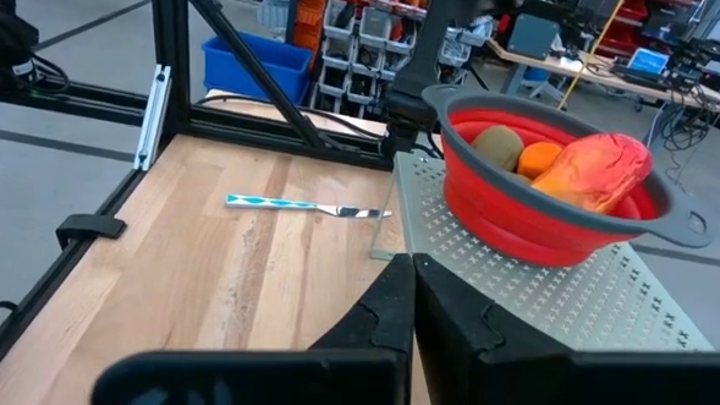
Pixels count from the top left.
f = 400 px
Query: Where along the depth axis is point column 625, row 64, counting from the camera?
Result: Relative to the camera, point column 625, row 64 sits at a depth of 241.2 cm.
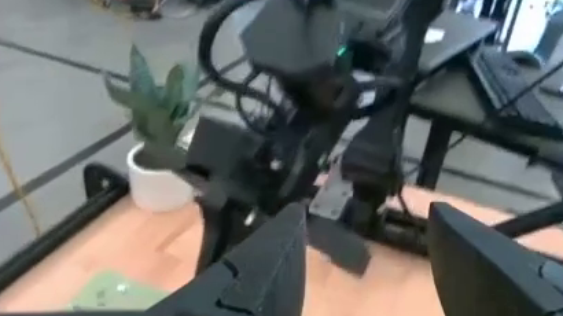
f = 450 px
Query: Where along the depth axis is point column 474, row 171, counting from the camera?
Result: Relative to the camera, point column 474, row 171 sits at a depth of 236.5 cm.
